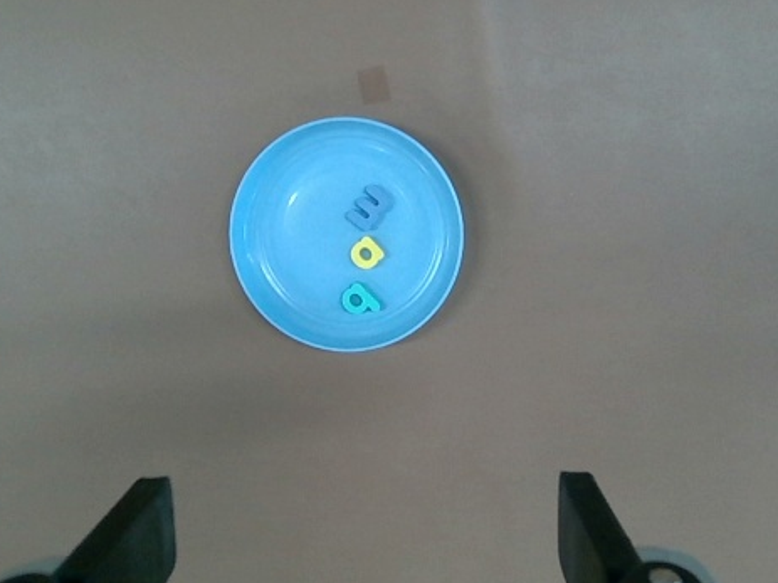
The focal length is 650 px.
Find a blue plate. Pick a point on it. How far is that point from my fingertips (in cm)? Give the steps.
Where the fingertips would meet: pixel (369, 487), depth ≈ 16.4 cm
Blue plate: pixel (340, 182), depth ≈ 56.6 cm
Ahead = object depth - fingertip depth = 56.6 - 16.4 = 40.2 cm
Right of the fingertips ≈ -5.0 cm
Down from the fingertips ≈ -11.3 cm
Total distance = √(ahead² + right² + down²) = √(40.2² + (-5.0)² + (-11.3)²) = 42.1 cm
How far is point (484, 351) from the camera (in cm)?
57.9
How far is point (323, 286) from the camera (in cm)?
57.5
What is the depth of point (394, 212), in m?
0.565
